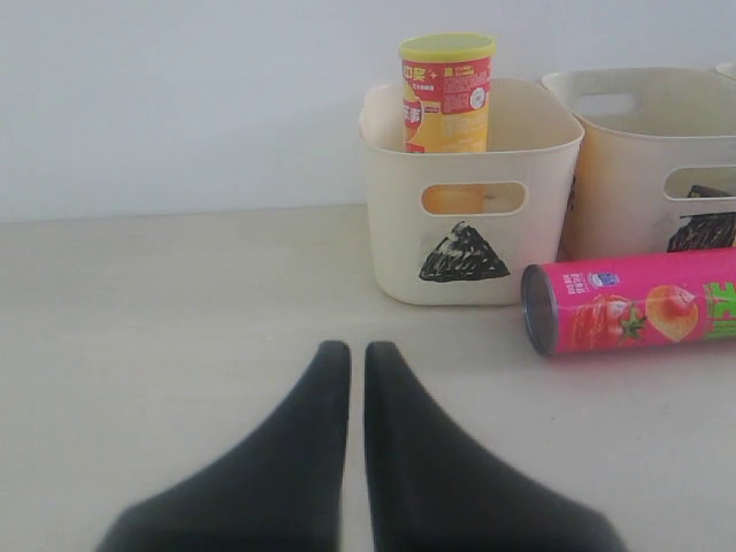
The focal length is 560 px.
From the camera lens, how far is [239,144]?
653mm

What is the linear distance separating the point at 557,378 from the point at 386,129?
32.6 cm

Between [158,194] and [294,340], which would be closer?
[294,340]

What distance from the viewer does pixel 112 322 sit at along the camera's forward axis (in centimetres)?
49.5

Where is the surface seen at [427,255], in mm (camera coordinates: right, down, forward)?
(50, 4, 458)

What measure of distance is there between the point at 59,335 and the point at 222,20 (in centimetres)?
34.3

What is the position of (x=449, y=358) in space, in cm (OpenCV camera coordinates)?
(6.4, 8.2, 43.2)

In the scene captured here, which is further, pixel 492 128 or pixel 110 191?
pixel 110 191

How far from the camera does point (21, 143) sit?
2.097ft

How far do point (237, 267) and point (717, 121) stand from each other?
501mm

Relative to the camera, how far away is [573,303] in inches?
15.48

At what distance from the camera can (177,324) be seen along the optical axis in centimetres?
48.7

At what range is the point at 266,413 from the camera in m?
0.389

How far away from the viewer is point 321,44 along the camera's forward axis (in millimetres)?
601

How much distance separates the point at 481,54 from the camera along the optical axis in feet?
1.290

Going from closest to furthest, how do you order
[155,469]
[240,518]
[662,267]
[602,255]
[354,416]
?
1. [240,518]
2. [354,416]
3. [155,469]
4. [662,267]
5. [602,255]

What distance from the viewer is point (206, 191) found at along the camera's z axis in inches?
26.80

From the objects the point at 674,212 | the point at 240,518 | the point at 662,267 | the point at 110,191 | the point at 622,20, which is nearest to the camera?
the point at 240,518

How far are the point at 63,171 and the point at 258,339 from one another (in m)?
0.365

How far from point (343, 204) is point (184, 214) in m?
0.194

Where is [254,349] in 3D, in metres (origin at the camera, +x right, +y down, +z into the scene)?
(-0.089, 0.079, 0.452)

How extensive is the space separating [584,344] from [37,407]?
38.9 cm
